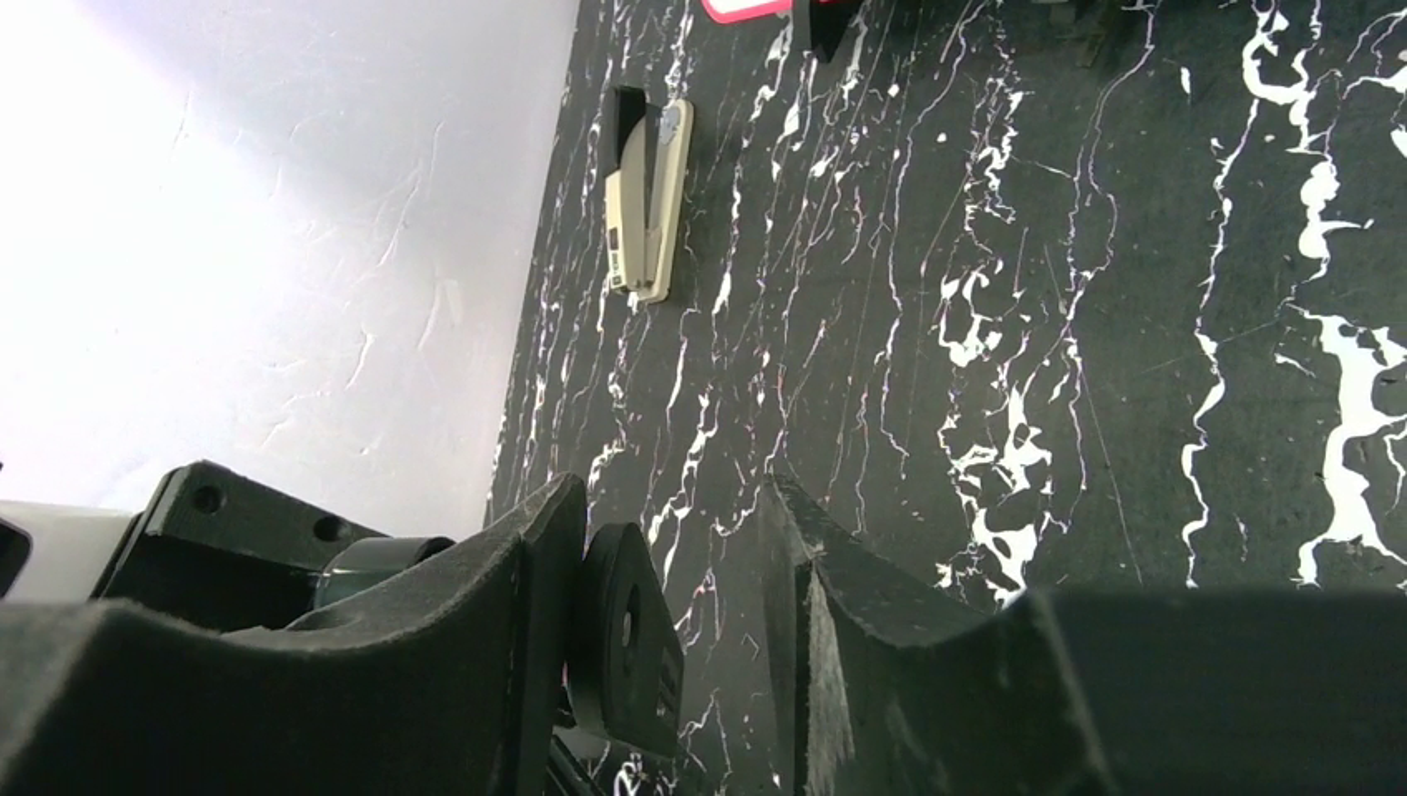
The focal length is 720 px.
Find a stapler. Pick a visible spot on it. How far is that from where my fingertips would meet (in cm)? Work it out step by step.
Where the fingertips would meet: pixel (666, 490), depth ≈ 14.9 cm
Stapler: pixel (647, 131), depth ≈ 51.1 cm
Ahead = object depth - fingertip depth = 51.1 - 14.9 = 36.2 cm
Right of the fingertips ≈ -3.3 cm
Down from the fingertips ≈ -21.2 cm
Straight-line distance = sqrt(ahead^2 + right^2 + down^2) = sqrt(36.2^2 + (-3.3)^2 + (-21.2)^2) = 42.1 cm
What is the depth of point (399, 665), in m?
0.061
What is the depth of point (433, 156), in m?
0.747
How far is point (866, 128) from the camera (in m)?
0.370
